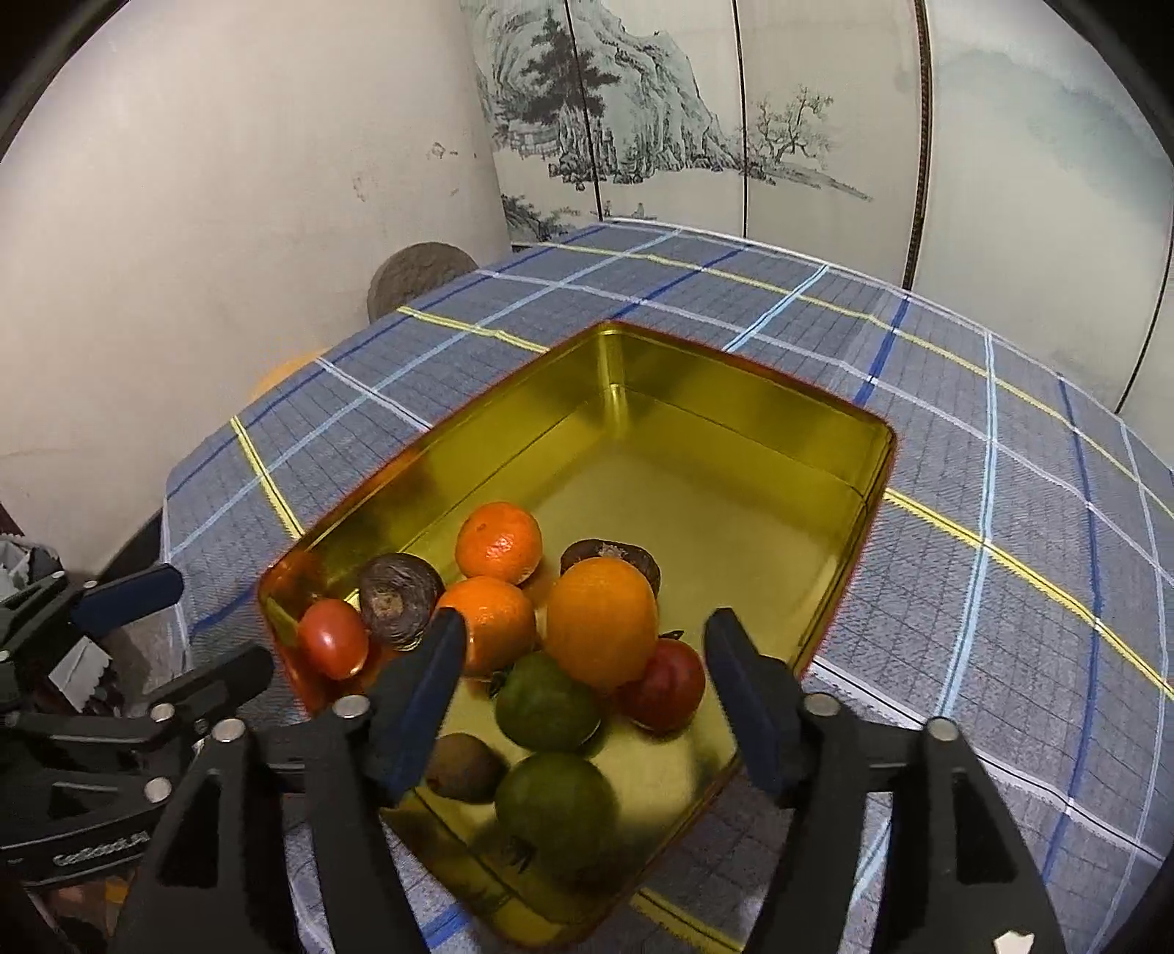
Find the true width of the orange fruit at (601, 607). I need it in metres. Leave out the unit.
0.033
Which has the lower depth value, the orange fruit at (601, 607) or the dark wrinkled fruit at (401, 588)?
orange fruit
